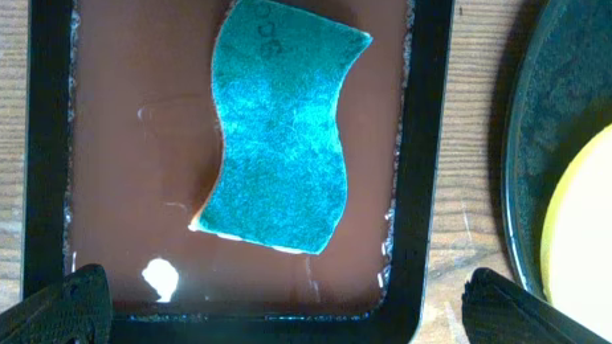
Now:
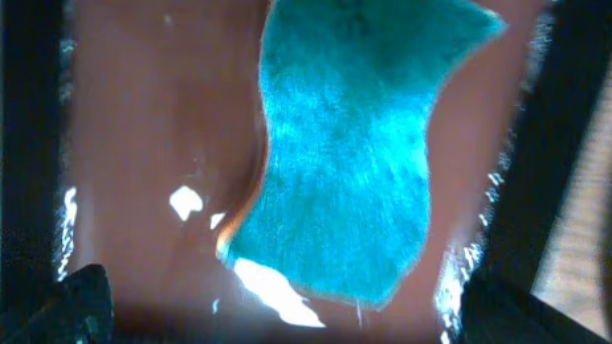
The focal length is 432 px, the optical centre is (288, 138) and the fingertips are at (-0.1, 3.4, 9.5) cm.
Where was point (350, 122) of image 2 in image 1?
[279, 116]
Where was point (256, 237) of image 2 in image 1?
[220, 211]
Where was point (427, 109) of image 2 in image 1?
[333, 102]
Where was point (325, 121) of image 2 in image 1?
[261, 117]
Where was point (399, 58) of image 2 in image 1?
[307, 68]
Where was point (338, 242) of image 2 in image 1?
[282, 208]
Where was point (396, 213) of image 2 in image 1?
[322, 183]
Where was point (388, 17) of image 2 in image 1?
[296, 40]
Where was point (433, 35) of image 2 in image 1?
[329, 50]
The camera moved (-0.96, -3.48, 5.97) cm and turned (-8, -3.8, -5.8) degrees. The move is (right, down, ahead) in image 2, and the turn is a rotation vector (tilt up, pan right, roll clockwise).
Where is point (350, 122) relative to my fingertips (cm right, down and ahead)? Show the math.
Same point in image 1: (279, 116)
Lens distortion: small
Without the rotation = (279, 116) rotated by (8, 3.8, 5.8) degrees = (313, 55)
Shift in y = 55 - 122 = -67 px
Pixels from centre = 55 - 138 = -83 px
Depth = (focal length × move down - pixels from centre × move ahead) / shift = (432 × (-3.48) - (-83) × 5.97) / (-67) = (-1503.36 - (-495.51)) / (-67) = -1007.85 / (-67) = 15.0 cm
Right of the camera = (x - centre x) × depth / focal length = (350 - 288) × 15.0 / 432 = 2.2 cm
Down from the camera = (y - centre y) × depth / focal length = (122 - 138) × 15.0 / 432 = -0.6 cm
From the fingertips = (right, down, depth) - fingertips = (2.2, -0.6, 15.0) - (-0.1, 3.4, 9.5) = (2.3, -4.0, 5.5) cm
Between the fingers? no
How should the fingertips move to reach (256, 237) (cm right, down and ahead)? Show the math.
Same point in image 1: (220, 211)
Lens distortion: small
Without the rotation = (220, 211) rotated by (8, 3.8, 5.8) degrees = (246, 144)
Shift in y = 144 - 237 = -93 px
Pixels from centre = 144 - 138 = 6 px
Depth = (focal length × move down - pixels from centre × move ahead) / shift = (432 × (-3.48) - 6 × 5.97) / (-93) = (-1503.36 - 35.82) / (-93) = -1539.18 / (-93) = 16.6 cm
Right of the camera = (x - centre x) × depth / focal length = (256 - 288) × 16.6 / 432 = -1.2 cm
Down from the camera = (y - centre y) × depth / focal length = (237 - 138) × 16.6 / 432 = 3.8 cm
From the fingertips = (right, down, depth) - fingertips = (-1.2, 3.8, 16.6) - (-0.1, 3.4, 9.5) = (-1.1, 0.4, 7.1) cm
Between the fingers? no
